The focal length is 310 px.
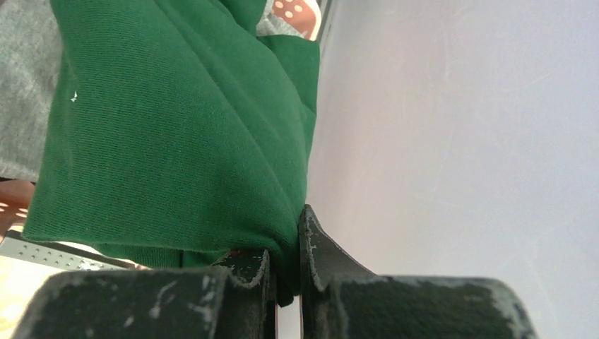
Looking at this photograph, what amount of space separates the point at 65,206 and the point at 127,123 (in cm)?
3.0

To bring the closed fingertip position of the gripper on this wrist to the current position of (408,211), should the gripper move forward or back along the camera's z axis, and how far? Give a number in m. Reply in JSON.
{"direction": "forward", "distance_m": 0.163}

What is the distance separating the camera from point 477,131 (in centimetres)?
28.4

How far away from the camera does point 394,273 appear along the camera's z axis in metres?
0.30

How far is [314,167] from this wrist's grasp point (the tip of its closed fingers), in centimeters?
28.4

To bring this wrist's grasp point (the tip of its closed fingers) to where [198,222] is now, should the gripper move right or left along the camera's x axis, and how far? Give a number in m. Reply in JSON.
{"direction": "left", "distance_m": 0.029}

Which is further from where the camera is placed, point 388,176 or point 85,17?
point 388,176

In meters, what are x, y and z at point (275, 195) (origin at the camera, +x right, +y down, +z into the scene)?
(-0.009, 0.008, 0.109)

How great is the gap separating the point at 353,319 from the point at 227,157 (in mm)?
80

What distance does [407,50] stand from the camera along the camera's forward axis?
37.3 cm

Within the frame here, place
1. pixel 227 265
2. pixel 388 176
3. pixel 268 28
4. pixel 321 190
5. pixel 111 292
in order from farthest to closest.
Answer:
pixel 321 190
pixel 388 176
pixel 268 28
pixel 227 265
pixel 111 292

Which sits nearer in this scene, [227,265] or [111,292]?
[111,292]

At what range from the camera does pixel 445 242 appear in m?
0.28

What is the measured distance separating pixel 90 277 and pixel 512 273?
11.13 inches

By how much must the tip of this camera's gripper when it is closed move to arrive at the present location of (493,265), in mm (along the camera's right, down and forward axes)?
(161, 56, 95)

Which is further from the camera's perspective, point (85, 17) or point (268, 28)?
point (268, 28)

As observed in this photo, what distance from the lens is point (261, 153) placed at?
111 mm

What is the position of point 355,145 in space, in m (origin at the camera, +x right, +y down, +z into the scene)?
(0.071, -0.033, 0.388)

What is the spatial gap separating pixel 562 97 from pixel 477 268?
0.15 metres

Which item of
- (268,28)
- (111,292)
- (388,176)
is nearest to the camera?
(111,292)

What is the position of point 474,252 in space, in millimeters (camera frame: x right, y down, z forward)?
(148, 69, 257)

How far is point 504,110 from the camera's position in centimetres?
27.2

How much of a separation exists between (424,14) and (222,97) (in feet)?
1.17

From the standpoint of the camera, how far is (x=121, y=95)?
0.09m

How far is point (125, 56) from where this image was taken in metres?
0.10

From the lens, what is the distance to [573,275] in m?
0.21

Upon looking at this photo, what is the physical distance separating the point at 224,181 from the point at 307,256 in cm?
3.8
